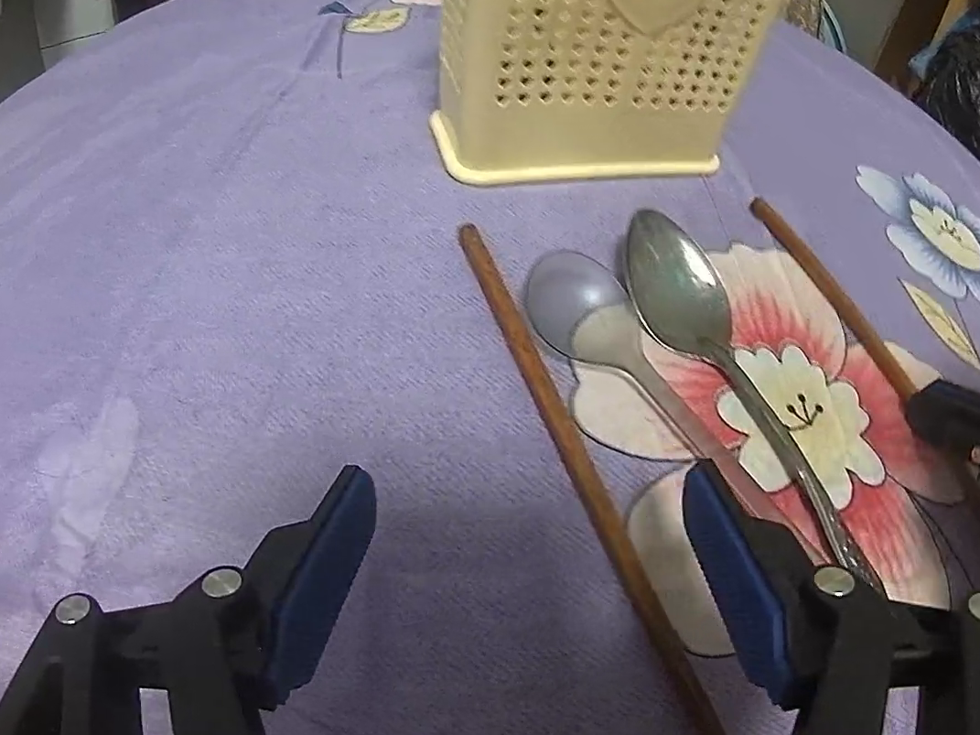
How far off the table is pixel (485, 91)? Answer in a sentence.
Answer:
It's 40 mm up.
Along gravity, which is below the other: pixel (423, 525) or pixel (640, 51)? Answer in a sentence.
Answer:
It's pixel (423, 525).
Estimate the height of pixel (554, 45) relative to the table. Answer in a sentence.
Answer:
It's 59 mm up.
